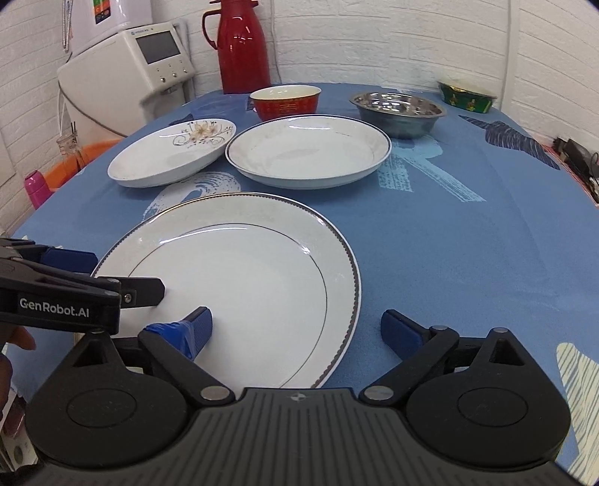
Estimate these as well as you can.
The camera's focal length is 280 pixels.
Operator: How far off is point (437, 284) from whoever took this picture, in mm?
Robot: approx. 174 millimeters
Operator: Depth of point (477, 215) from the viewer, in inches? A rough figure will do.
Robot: approx. 9 inches
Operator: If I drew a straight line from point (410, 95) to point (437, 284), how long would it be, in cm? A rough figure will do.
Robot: approx. 35 centimeters
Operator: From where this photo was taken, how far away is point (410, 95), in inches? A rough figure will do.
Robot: approx. 15 inches
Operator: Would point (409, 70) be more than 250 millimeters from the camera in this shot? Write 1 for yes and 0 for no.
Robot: 1
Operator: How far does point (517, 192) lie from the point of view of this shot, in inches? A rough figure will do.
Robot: approx. 10 inches
